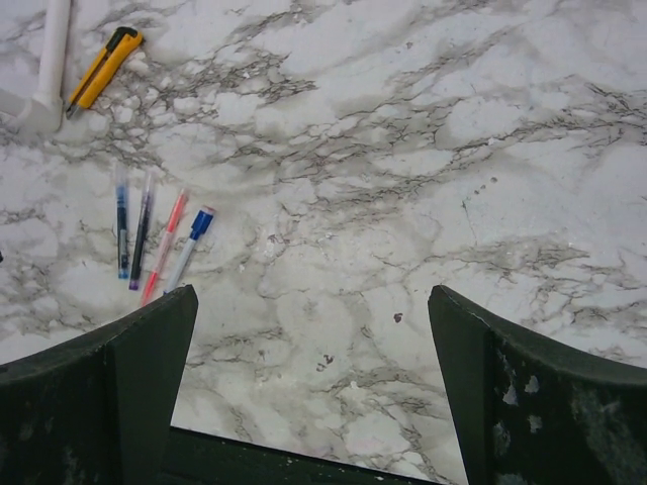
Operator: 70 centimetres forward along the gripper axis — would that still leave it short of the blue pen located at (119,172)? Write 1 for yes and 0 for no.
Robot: 0
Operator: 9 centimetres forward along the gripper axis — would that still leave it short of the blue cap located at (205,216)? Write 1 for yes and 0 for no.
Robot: 1
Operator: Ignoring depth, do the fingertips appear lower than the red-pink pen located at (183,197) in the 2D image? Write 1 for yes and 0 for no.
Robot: 1.
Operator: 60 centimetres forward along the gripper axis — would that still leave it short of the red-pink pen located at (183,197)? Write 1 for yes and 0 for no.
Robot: 0
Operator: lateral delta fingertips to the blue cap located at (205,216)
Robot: Just about 12.6 centimetres to the left.
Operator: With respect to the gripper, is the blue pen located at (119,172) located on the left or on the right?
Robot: I'd say left.
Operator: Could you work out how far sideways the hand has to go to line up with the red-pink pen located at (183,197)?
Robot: Something like 15.8 centimetres to the left.
